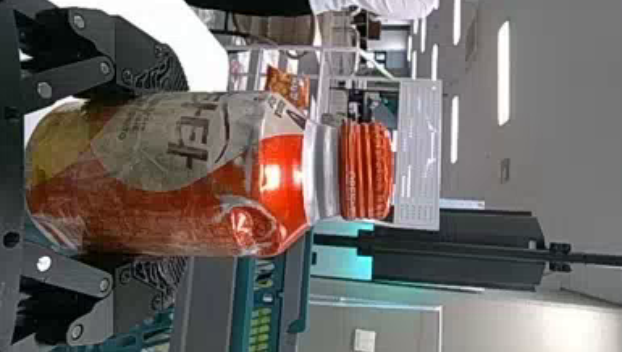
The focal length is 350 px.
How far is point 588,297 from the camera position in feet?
7.282

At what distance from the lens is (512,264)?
4.725 feet

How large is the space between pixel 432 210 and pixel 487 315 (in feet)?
3.343

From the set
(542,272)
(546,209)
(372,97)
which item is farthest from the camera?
(372,97)

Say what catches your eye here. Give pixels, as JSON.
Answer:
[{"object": "orange-capped bottle", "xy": [176, 173]}]

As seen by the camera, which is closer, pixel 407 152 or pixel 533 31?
pixel 407 152

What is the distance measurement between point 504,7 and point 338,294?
14.717 ft

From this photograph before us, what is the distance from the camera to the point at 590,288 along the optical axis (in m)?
2.318

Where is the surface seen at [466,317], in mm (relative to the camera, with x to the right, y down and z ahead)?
(931, 849, 2071)

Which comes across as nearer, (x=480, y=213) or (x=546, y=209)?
(x=480, y=213)

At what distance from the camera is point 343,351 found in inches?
84.95

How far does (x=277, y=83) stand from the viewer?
63.47 inches

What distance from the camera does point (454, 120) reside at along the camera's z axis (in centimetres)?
604.9

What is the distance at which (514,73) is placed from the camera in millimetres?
4082

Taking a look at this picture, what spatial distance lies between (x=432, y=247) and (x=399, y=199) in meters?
0.243

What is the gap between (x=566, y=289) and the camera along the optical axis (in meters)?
2.511

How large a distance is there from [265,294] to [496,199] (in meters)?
4.218

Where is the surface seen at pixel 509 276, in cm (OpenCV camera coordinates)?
(84.8, 43.1, 146.8)
